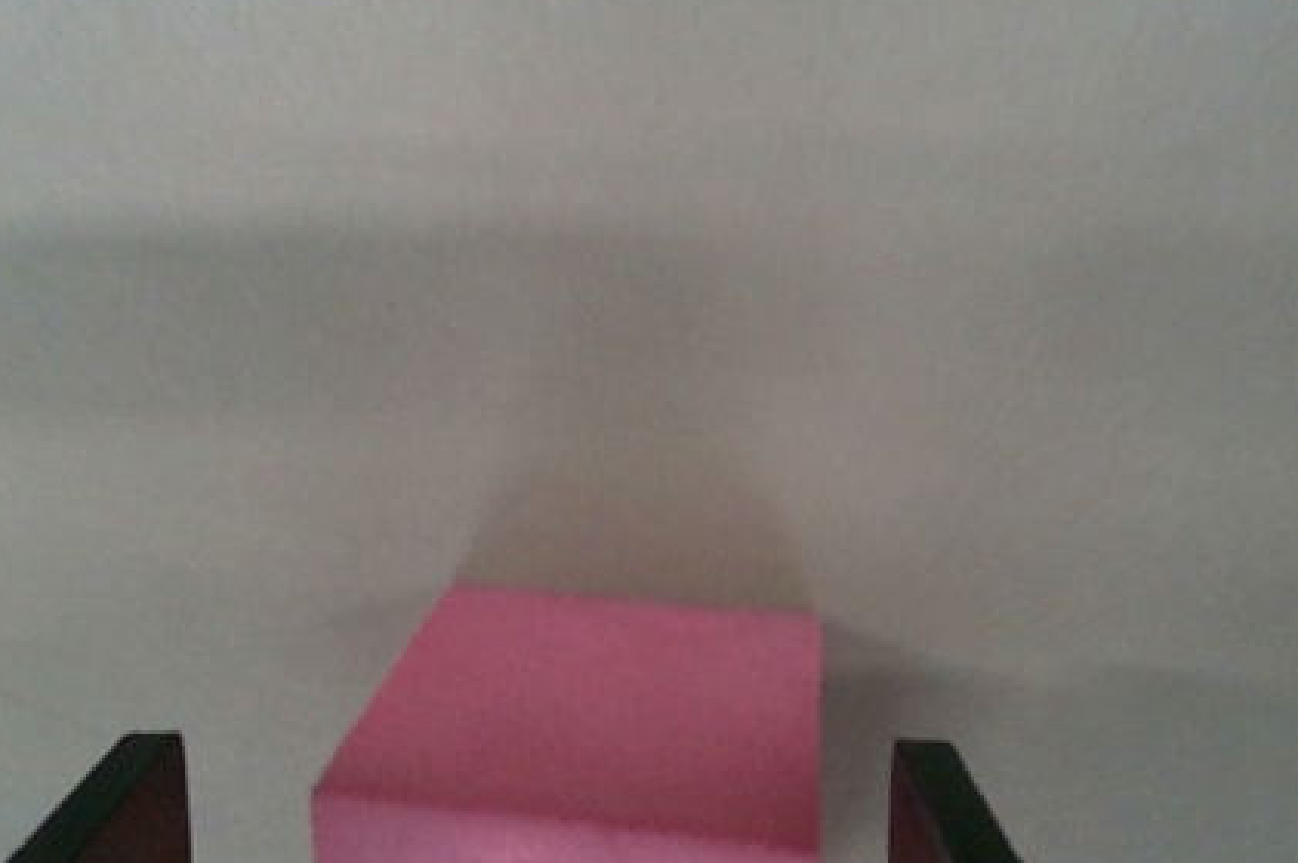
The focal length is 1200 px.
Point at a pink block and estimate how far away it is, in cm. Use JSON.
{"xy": [565, 812], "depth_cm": 13.2}
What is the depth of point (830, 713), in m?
0.188
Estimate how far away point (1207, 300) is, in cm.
16.5
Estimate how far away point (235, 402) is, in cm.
19.0
